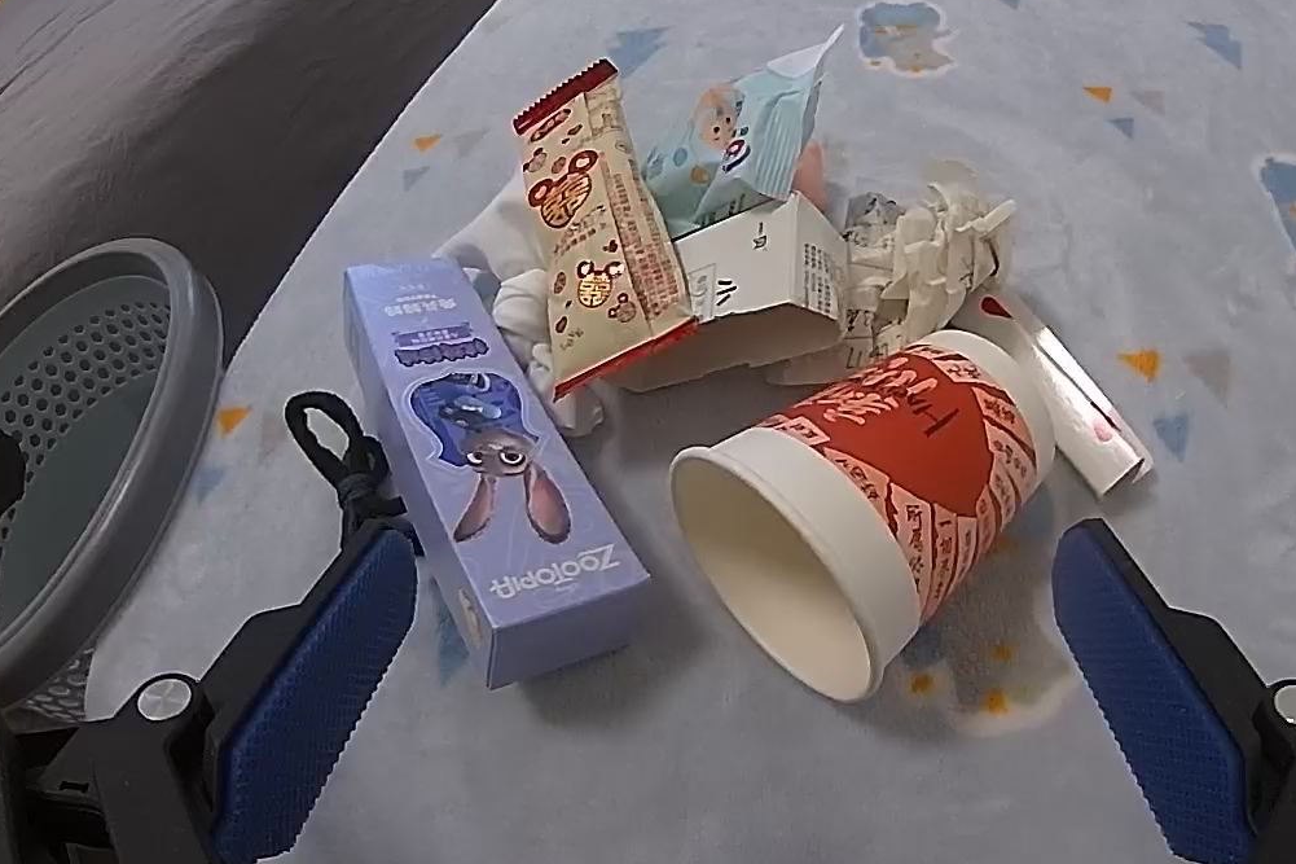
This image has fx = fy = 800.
Input: camera to the red-and-white paper cup distance pls
Output: 16.1cm.
Input: Judging by the image, how wide do you think the red-and-white paper cup is?
Output: 5.8cm.
Input: Distance from the white carton at (x=764, y=288) to the light blue wipes packet at (x=732, y=139)?
Output: 4.8cm.
Input: Is the purple Zootopia box nearer the camera than the red-edged snack wrapper, or is it the reverse?
Output: The purple Zootopia box.
